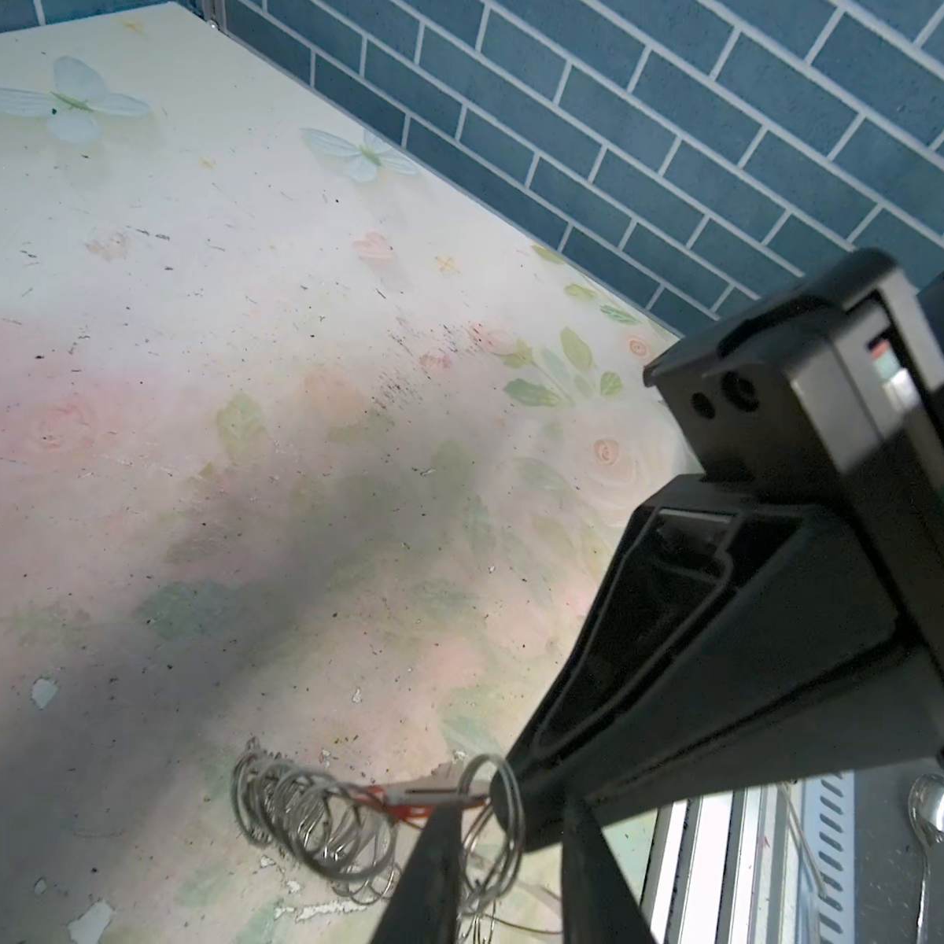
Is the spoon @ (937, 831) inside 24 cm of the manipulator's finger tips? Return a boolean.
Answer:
false
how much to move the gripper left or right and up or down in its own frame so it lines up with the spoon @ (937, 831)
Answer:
right by 29.6 cm, down by 26.3 cm
